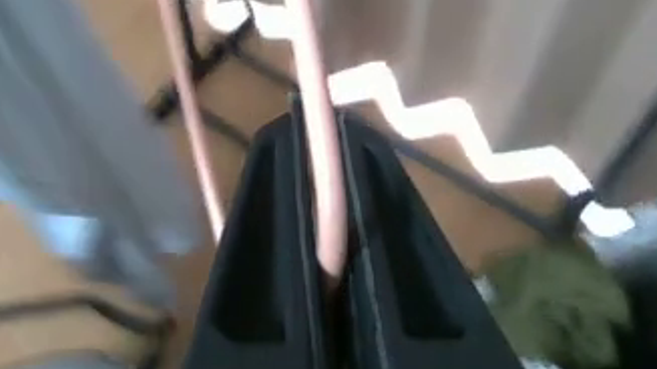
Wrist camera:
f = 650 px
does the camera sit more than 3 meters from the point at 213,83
Nope.
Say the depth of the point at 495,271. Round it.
About 0.61 meters.
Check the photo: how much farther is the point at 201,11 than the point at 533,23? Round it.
About 0.35 meters.
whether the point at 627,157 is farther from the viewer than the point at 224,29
Nope.
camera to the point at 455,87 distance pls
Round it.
About 1.15 meters.
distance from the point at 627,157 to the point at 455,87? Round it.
About 0.41 meters.
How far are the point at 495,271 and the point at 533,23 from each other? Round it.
About 0.49 meters.
